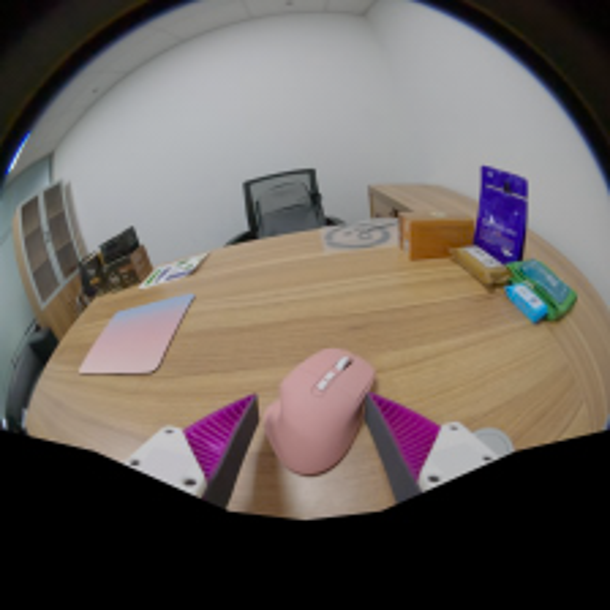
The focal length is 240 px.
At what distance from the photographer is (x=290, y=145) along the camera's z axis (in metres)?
1.38

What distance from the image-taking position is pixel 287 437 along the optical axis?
0.529 feet

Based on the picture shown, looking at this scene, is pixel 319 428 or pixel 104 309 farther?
pixel 104 309

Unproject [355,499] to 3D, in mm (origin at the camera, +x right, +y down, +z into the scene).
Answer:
(37, 145, 128)

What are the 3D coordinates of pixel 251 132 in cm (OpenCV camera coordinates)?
(-37.2, -119.9, 130.4)

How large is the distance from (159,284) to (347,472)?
599 mm

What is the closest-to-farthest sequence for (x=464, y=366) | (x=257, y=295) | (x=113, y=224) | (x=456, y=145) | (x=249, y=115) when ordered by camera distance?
(x=464, y=366), (x=257, y=295), (x=456, y=145), (x=249, y=115), (x=113, y=224)

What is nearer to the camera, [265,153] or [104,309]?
[104,309]

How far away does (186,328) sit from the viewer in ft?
1.15

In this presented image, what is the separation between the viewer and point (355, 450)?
0.541ft

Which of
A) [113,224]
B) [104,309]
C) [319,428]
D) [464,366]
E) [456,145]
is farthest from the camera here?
[113,224]

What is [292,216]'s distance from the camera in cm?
112.1

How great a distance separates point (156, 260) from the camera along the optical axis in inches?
71.64

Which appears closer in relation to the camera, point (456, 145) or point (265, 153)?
point (456, 145)

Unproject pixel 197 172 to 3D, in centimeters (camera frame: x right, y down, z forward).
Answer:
(-80.4, -98.0, 144.4)

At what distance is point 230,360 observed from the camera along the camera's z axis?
27.7 centimetres

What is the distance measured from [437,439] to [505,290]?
13.46 inches

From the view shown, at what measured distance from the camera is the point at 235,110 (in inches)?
46.85

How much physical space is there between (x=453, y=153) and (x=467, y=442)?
1.66 m

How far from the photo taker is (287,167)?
146.9cm

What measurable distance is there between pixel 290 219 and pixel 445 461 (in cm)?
116.9

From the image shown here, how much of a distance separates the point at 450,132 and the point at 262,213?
51.50 inches

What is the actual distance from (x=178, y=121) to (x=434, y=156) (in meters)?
1.95
